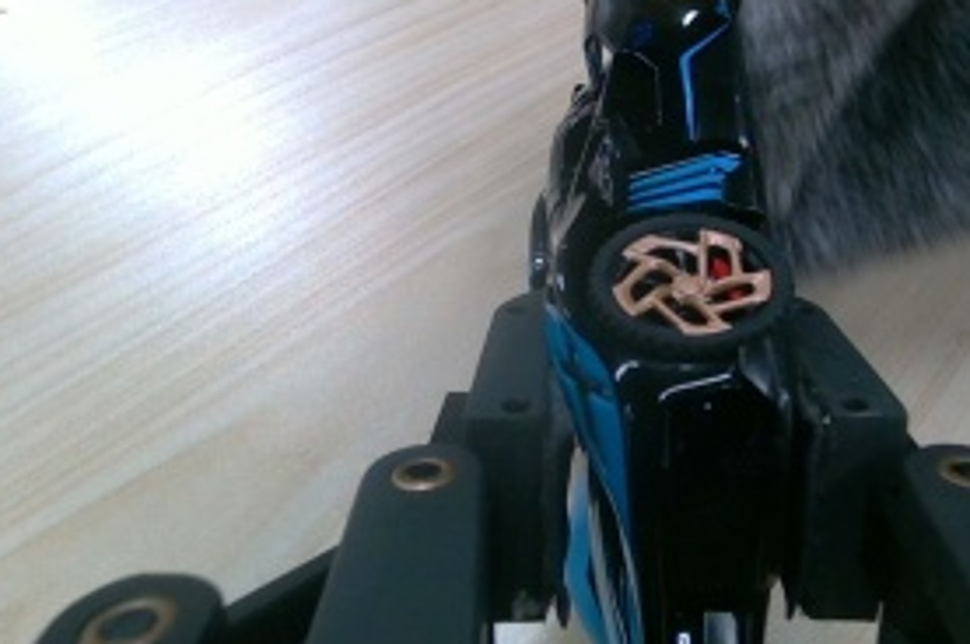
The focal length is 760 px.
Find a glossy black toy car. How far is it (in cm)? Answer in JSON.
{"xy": [660, 183], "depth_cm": 9.9}
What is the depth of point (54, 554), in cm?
13.7
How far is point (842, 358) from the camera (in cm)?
8.4
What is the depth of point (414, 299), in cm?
18.1
